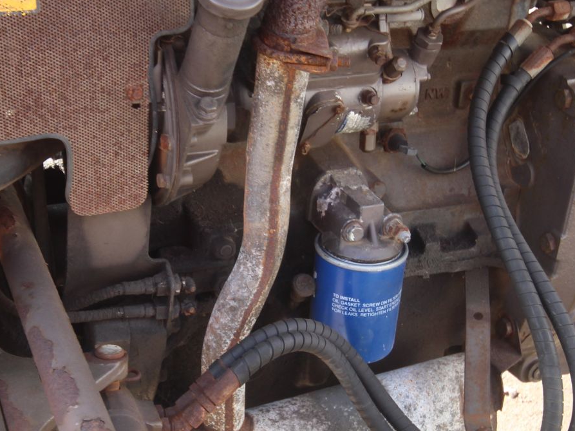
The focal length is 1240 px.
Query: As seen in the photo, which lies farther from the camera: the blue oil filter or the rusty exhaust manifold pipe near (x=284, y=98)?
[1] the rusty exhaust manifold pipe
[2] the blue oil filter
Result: [2] the blue oil filter
